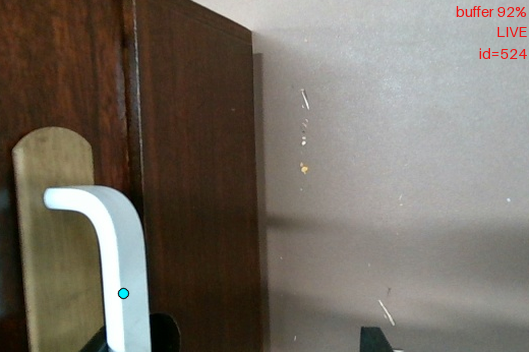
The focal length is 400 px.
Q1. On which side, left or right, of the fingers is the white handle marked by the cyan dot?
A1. Left

